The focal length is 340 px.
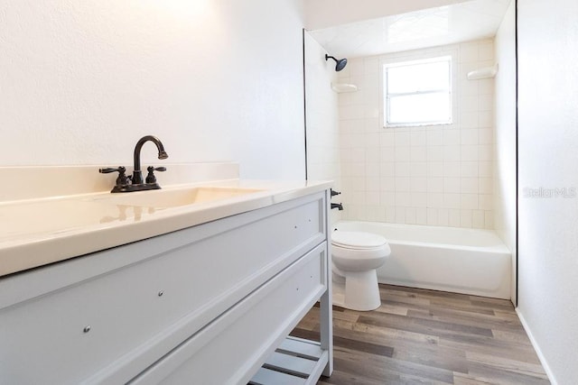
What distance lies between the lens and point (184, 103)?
1.46 meters

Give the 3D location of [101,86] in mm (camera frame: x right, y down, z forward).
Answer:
(-607, -345, 1116)

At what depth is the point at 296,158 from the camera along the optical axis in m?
2.52

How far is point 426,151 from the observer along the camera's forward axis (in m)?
3.27

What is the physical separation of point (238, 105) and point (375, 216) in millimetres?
2177

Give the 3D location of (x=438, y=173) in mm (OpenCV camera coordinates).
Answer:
(1413, -179, 3258)

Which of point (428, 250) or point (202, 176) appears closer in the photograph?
point (202, 176)

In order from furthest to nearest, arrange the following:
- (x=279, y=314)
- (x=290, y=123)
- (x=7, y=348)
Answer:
(x=290, y=123)
(x=279, y=314)
(x=7, y=348)

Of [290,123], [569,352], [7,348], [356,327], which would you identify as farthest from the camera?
[290,123]

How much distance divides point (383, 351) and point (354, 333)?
224 millimetres

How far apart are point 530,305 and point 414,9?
1.97 metres

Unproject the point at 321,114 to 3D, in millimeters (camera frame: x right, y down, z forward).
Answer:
(294, -700, 3072)

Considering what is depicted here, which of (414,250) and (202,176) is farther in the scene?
(414,250)

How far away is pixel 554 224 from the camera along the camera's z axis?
1.49 metres

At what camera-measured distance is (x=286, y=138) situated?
92.7 inches

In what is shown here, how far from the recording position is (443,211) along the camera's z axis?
3264mm

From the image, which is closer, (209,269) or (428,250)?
(209,269)

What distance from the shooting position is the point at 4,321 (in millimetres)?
389

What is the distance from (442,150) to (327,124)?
1097 millimetres

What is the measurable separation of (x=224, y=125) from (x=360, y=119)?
209cm

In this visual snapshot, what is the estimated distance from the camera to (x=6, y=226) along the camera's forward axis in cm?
54

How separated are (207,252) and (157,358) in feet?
0.72

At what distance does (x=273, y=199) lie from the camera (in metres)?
0.98
